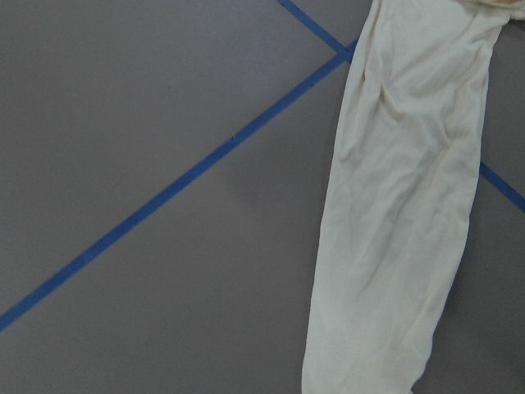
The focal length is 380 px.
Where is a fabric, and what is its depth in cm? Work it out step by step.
Location: (404, 174)
Endpoints: (328, 185), (468, 214)
Size in pixels = sqrt((468 - 328)^2 + (214 - 185)^2) = 143 px
True size: about 11.1 cm
Distance from the camera = focal length * true size / size in pixels = 380 * 11.1 / 143 = 29.5 cm
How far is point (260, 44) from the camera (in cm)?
35.4
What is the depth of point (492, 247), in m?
0.297
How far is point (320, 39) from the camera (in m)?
0.356
